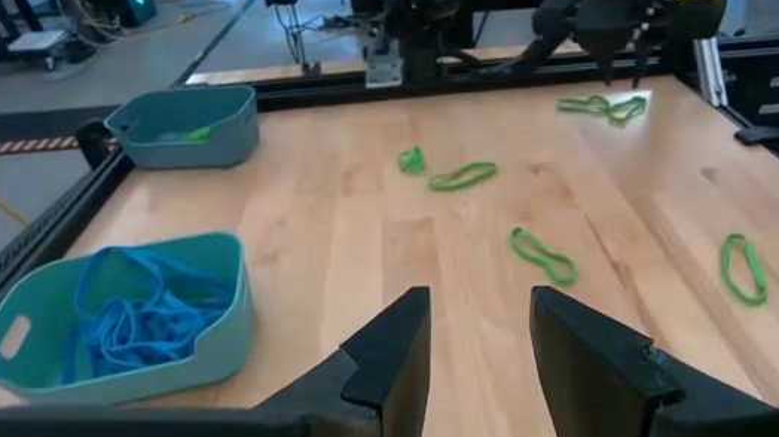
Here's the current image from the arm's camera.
For the fingers to point straight at the corner teal basket seen at column 27, row 373, how much horizontal and vertical travel is needed?
(1) right by 27.8 cm; up by 13.7 cm
(2) left by 27.8 cm; down by 13.7 cm
(3) left by 27.8 cm; up by 13.7 cm
(4) right by 27.8 cm; down by 13.7 cm
2
fingertips to the corner teal basket seen at column 27, row 373, forward component along the gripper's axis only?
(1) 7.4 cm
(2) 35.4 cm
(3) 16.2 cm
(4) 77.2 cm
3
